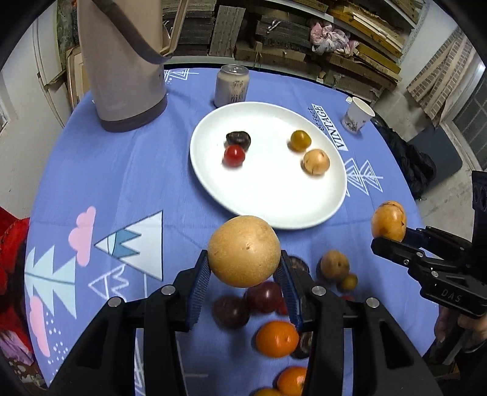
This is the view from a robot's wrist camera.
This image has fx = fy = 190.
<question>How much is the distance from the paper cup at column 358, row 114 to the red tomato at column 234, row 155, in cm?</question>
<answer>about 35 centimeters</answer>
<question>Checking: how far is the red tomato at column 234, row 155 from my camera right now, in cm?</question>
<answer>about 26 centimeters</answer>
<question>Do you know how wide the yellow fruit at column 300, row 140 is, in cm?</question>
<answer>about 4 centimeters</answer>
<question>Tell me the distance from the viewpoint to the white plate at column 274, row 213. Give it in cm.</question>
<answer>about 25 centimeters</answer>
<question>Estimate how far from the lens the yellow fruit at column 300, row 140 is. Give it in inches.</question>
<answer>about 12 inches</answer>
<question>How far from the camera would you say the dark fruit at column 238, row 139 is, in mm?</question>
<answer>about 273 millimeters</answer>
